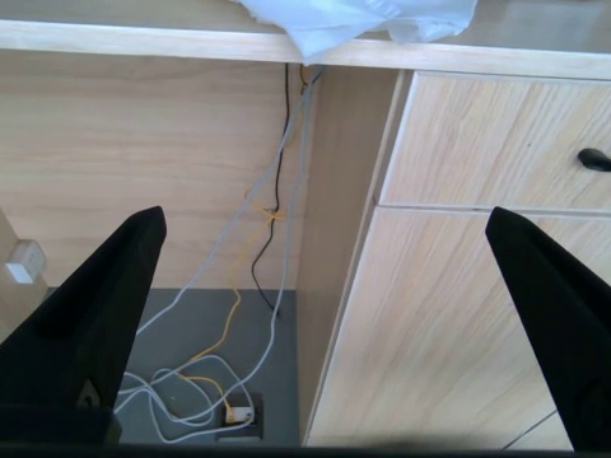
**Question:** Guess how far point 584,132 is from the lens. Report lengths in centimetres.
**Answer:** 32.7 cm.

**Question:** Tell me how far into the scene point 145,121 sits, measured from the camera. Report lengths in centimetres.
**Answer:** 87.3 cm.

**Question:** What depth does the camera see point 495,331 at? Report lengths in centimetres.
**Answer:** 54.6 cm.

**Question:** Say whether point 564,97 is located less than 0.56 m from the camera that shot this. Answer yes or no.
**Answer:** Yes.

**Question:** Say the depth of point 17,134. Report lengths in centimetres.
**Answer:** 88.1 cm.

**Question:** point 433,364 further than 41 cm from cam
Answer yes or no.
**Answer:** Yes.

